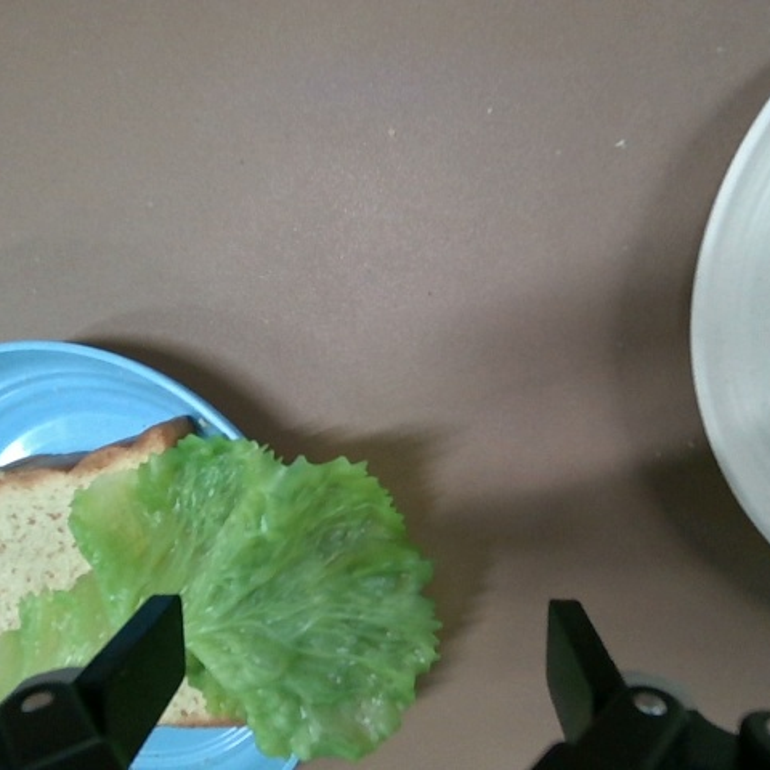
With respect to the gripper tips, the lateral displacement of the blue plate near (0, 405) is 14.5 cm to the left.
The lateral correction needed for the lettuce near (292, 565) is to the left.
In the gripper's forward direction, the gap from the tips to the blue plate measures 7.7 cm.
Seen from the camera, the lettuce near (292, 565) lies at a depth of 19.2 cm.
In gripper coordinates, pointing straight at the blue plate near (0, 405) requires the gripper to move up.
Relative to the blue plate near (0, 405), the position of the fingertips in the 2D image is lower.
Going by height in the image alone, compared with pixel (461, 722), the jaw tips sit higher.
